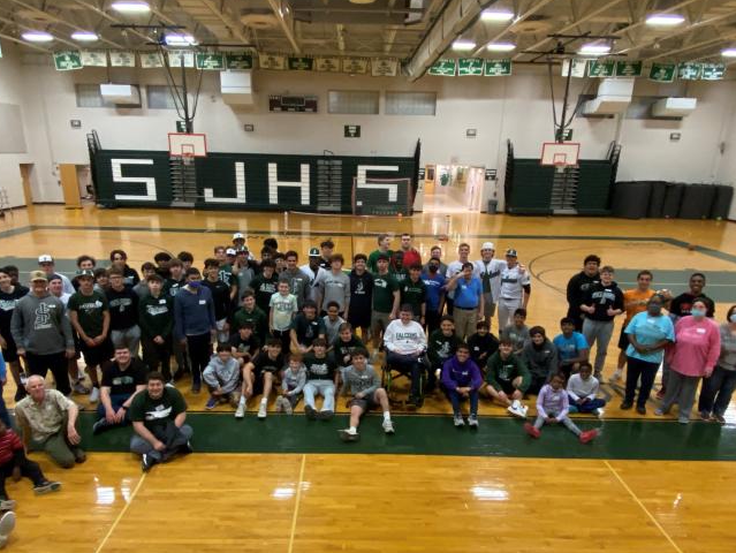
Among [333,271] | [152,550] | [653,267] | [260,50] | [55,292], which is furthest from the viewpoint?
[260,50]

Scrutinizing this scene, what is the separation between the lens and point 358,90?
26.0 meters

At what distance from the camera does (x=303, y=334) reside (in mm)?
7236

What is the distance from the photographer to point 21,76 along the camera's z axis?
25685 millimetres

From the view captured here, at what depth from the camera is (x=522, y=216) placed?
1031 inches

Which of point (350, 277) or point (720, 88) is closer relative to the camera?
point (350, 277)

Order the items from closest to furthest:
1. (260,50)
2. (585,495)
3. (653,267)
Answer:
(585,495) < (653,267) < (260,50)

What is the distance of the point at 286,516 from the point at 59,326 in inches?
147

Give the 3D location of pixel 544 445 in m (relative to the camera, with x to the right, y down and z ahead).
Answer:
(2.12, 2.05, 6.22)

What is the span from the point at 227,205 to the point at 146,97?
6.38 m

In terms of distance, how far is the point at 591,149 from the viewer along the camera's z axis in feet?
87.8

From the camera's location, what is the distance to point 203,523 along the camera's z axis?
4614 millimetres

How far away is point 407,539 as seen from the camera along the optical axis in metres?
4.52

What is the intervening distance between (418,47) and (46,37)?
14.2 metres

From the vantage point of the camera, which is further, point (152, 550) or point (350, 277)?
point (350, 277)

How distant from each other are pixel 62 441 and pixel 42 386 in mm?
696

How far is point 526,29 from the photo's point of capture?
17.4 metres

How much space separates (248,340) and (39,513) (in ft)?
10.2

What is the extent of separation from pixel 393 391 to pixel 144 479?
3.51 metres

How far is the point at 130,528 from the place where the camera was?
14.8ft

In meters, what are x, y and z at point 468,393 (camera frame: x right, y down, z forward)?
(1.31, 1.55, 6.81)

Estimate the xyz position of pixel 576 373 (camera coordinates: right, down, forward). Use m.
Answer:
(2.74, 1.31, 6.93)

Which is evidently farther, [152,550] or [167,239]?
[167,239]
